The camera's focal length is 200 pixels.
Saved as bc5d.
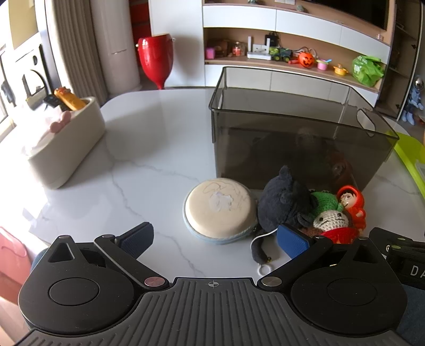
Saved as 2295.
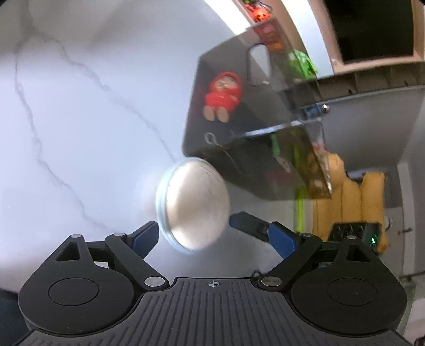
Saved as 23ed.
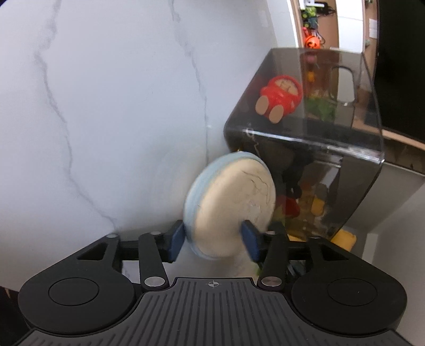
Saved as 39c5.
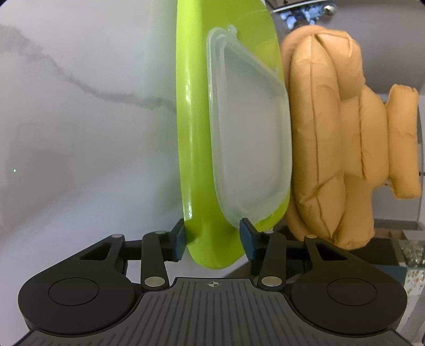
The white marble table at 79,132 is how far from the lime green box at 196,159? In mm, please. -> 81
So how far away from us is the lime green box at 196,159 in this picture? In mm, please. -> 137
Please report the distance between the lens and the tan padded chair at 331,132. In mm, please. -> 448
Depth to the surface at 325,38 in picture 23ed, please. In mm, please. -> 1219
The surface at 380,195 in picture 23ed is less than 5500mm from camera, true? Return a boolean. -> True
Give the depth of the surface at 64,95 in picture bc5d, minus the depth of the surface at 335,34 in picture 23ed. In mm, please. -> -740
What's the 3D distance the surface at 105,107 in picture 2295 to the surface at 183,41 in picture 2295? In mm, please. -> 190
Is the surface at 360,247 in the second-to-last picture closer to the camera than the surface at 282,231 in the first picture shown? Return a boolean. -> False
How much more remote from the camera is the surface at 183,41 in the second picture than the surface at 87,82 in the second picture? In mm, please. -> 119
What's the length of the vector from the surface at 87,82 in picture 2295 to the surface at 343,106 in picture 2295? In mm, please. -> 2807
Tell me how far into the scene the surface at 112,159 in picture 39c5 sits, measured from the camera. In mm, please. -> 122
